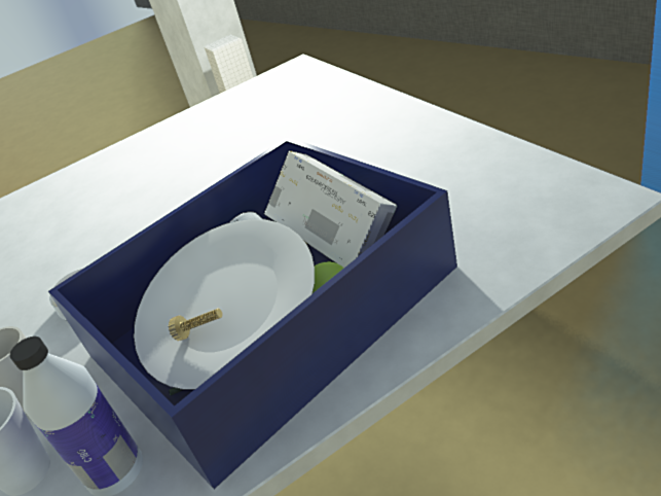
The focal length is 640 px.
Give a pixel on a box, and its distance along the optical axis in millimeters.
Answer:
[328, 209], 793 millimeters

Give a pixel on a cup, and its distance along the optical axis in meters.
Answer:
(5, 450), 0.647 meters

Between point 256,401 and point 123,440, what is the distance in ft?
0.482

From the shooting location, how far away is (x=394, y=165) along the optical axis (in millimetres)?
1048

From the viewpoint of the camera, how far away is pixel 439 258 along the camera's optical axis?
2.592ft

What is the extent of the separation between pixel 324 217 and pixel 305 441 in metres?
0.273

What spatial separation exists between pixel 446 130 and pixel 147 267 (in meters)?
0.560

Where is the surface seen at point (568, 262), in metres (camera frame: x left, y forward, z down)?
(-0.292, 0.788, 0.018)

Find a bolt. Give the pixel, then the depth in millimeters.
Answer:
(185,325), 738 millimeters

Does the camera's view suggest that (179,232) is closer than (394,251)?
No

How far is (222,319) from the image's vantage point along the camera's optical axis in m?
0.753

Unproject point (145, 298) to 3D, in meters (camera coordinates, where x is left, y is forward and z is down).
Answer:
(0.236, 0.806, 0.065)

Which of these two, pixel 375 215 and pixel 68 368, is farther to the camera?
pixel 375 215

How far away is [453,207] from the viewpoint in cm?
92.4

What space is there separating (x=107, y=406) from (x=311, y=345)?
8.52 inches

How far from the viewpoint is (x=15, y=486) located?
681 mm

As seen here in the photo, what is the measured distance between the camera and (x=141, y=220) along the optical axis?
3.566 ft

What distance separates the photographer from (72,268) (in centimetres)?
101.9

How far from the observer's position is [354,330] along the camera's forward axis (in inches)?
28.32

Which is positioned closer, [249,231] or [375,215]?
[375,215]
